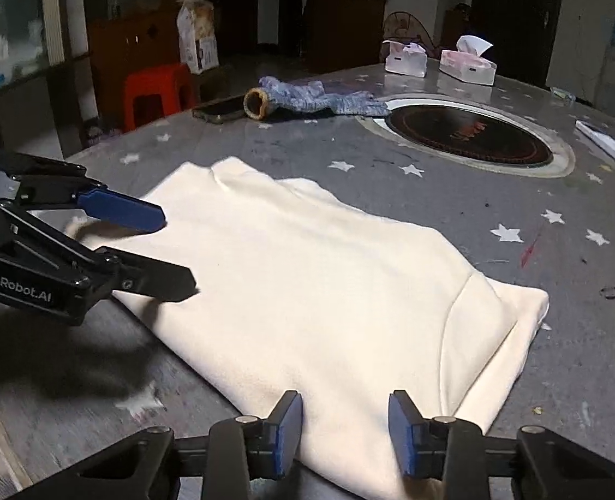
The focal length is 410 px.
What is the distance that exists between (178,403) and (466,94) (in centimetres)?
73.4

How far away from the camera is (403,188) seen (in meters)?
0.353

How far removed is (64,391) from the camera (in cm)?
18.1

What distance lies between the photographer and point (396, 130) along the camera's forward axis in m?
0.497

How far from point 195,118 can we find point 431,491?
531 millimetres

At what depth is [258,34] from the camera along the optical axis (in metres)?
4.486

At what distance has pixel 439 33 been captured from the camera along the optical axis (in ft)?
12.354

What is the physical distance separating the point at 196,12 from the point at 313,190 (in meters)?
2.216

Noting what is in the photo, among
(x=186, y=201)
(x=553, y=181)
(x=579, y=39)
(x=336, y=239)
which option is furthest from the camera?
(x=579, y=39)

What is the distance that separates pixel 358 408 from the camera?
0.146 m

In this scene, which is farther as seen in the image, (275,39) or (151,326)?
(275,39)

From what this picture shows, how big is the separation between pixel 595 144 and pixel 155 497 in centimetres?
74.2

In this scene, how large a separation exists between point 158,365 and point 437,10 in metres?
4.481

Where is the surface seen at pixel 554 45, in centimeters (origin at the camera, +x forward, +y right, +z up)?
(359.2, 271.5, 248.6)

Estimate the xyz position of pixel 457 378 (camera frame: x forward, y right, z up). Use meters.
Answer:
(0.155, 0.063, -0.053)

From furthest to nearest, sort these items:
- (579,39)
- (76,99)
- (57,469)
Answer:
(579,39)
(76,99)
(57,469)

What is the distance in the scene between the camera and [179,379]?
0.625 feet

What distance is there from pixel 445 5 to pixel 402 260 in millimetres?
4576

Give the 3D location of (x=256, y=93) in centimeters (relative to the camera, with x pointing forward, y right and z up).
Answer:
(48.6, -6.7, 19.9)

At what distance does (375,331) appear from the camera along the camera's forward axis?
0.177 metres

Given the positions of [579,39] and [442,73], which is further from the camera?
[579,39]

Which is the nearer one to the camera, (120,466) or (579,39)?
(120,466)

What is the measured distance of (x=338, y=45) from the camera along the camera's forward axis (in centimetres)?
368.1
